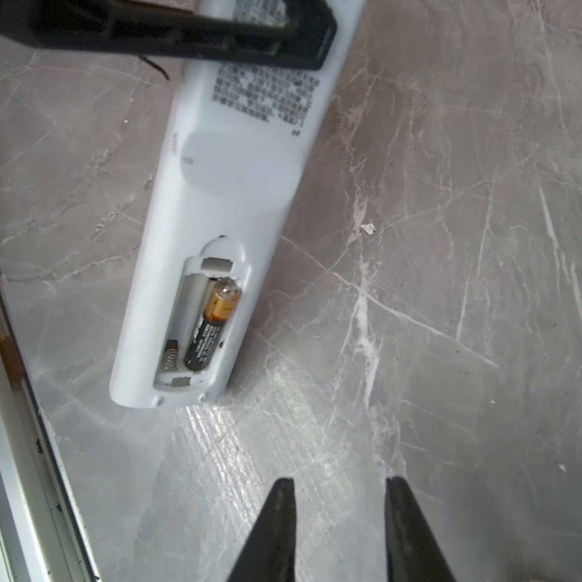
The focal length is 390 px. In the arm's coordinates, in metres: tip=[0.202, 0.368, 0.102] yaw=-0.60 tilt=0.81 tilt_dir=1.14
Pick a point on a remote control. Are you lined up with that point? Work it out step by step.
Remote control: at (226, 180)
Where the gripper would land, going straight down: (375, 460)
Gap right in the picture ≈ -0.042 m
Gap up in the picture ≈ 0.090 m
Picture right, in the arm's axes = (cos(yaw), sin(yaw)) = (cos(-0.60), sin(-0.60)) = (0.825, -0.565)
Picture up, in the arm's axes = (-sin(yaw), cos(yaw)) = (0.565, 0.825)
Move = gap right × picture right + gap up × picture up = -0.042 × (0.825, -0.565) + 0.090 × (0.565, 0.825) = (0.016, 0.098) m
Goal = tip + move = (0.202, 0.368) + (0.016, 0.098) = (0.218, 0.466) m
Distance to move = √(0.016² + 0.098²) = 0.099 m
Lined up (within 0.02 m)? 0.099 ≥ 0.02, so no
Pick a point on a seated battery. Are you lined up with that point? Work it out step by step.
Seated battery: at (213, 325)
Where the gripper would land, going straight down: (375, 460)
Gap right in the picture ≈ -0.063 m
Gap up in the picture ≈ 0.051 m
Picture right, in the arm's axes = (cos(yaw), sin(yaw)) = (cos(-0.60), sin(-0.60)) = (0.825, -0.565)
Picture up, in the arm's axes = (-sin(yaw), cos(yaw)) = (0.565, 0.825)
Move = gap right × picture right + gap up × picture up = -0.063 × (0.825, -0.565) + 0.051 × (0.565, 0.825) = (-0.023, 0.078) m
Goal = tip + move = (0.202, 0.368) + (-0.023, 0.078) = (0.179, 0.446) m
Distance to move = √((-0.023)² + 0.078²) = 0.081 m
Lined up (within 0.02 m)? 0.081 ≥ 0.02, so no
